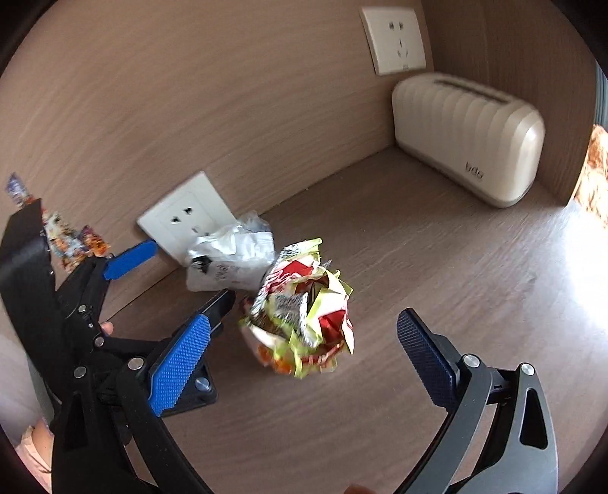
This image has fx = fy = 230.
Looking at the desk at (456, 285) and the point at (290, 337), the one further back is the desk at (456, 285).
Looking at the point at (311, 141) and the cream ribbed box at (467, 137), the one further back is the point at (311, 141).
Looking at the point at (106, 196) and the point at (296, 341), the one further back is the point at (106, 196).
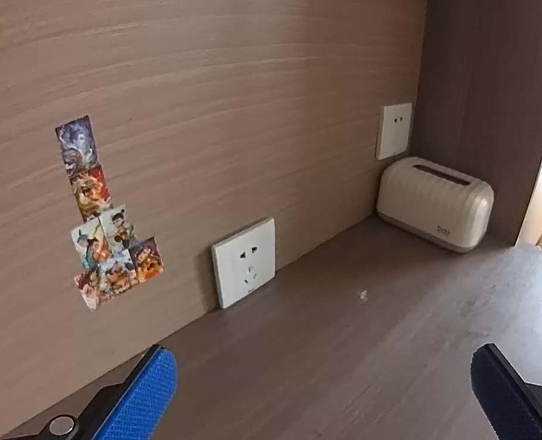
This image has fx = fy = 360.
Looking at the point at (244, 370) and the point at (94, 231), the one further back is the point at (244, 370).
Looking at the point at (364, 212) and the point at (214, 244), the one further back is the point at (364, 212).
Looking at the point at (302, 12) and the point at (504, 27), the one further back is the point at (504, 27).
